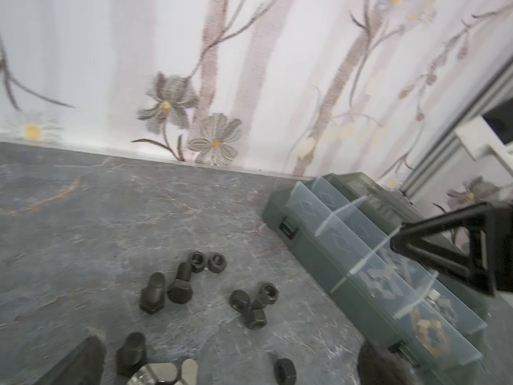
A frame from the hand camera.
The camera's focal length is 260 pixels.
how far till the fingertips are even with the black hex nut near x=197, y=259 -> 18.9 cm more.
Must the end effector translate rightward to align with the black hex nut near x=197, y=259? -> No
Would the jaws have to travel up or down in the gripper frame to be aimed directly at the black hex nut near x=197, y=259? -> It's down in the gripper's frame.
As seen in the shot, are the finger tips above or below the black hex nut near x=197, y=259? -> The finger tips appear below the black hex nut near x=197, y=259 in the shot.
